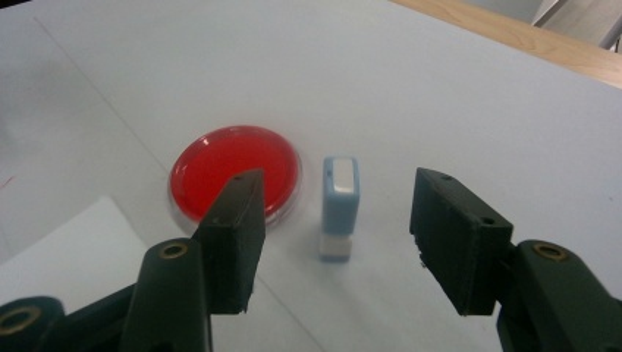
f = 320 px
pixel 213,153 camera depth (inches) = 8.0
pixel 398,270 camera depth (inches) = 6.5
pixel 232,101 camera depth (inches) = 9.9
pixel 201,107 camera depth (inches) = 9.8
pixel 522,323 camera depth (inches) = 2.5
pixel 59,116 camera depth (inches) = 9.8
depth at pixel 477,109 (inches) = 9.4
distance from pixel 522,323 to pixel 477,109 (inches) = 8.2
